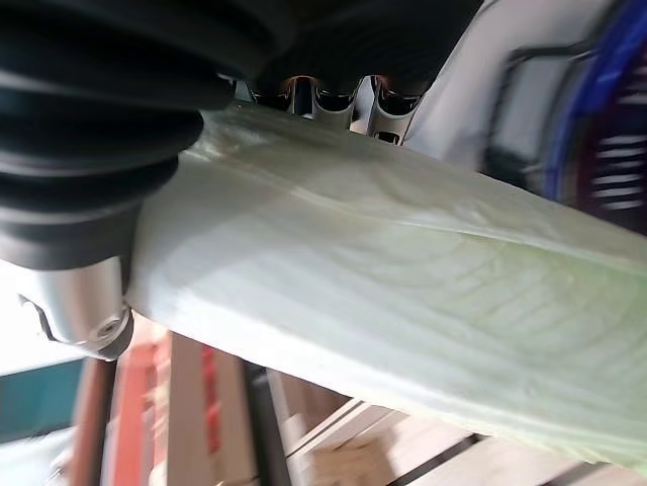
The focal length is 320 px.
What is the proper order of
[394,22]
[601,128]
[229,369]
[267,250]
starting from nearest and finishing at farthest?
1. [394,22]
2. [267,250]
3. [601,128]
4. [229,369]

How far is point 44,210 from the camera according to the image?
0.056 metres

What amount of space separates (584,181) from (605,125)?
0.068 meters

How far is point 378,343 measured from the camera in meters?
0.098

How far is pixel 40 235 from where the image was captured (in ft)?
0.199

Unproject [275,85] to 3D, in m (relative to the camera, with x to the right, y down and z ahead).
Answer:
(-0.009, -0.052, 0.098)

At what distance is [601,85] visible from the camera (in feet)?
1.171

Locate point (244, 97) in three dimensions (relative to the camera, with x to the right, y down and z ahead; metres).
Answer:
(-0.020, -0.051, 0.104)

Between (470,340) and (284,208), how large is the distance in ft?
0.231

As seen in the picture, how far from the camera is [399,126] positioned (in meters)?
0.126

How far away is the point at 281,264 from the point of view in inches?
3.73

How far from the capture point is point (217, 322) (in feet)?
0.322

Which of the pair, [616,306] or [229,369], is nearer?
[616,306]

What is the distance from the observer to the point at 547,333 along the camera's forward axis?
103 millimetres

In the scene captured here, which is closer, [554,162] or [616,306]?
[616,306]

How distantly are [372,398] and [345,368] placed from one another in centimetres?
1.7

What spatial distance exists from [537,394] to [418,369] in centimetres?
4.0

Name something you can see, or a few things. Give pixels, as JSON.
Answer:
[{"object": "blue basket", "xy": [607, 142]}, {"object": "cabbage", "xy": [404, 294]}]
